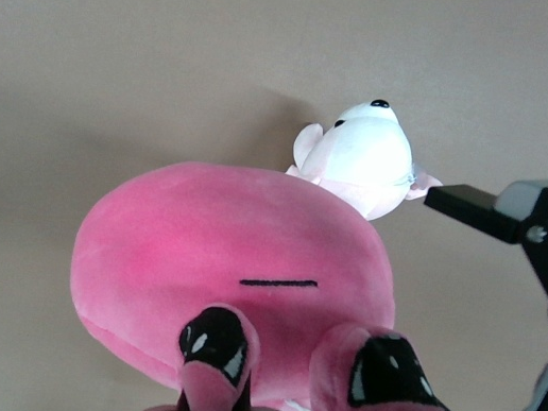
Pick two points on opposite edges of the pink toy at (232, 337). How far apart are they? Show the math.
Physical size ~ 13.4 cm
Opposite edges: (142, 371), (391, 280)
Size in pixels = sqrt((391 - 142)**2 + (371 - 280)**2) = 265 px
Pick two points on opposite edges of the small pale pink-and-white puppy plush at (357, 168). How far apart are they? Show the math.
Physical size ~ 9.2 cm
Opposite edges: (331, 129), (387, 213)
Size in pixels = sqrt((387 - 331)**2 + (213 - 129)**2) = 101 px
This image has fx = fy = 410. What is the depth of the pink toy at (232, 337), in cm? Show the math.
Distance from the camera = focal length * physical size / size in pixels = 410 * 13.4 / 265 = 20.7 cm
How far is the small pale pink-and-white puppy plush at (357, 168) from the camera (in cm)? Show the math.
Distance from the camera = focal length * physical size / size in pixels = 410 * 9.2 / 101 = 37.3 cm
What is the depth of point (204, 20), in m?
0.441
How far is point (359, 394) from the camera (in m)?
0.153
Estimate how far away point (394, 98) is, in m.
0.500
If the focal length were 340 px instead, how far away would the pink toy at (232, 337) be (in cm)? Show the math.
Distance from the camera = focal length * physical size / size in pixels = 340 * 13.4 / 265 = 17.2 cm
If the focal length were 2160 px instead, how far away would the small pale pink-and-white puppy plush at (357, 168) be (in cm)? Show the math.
Distance from the camera = focal length * physical size / size in pixels = 2160 * 9.2 / 101 = 196.8 cm
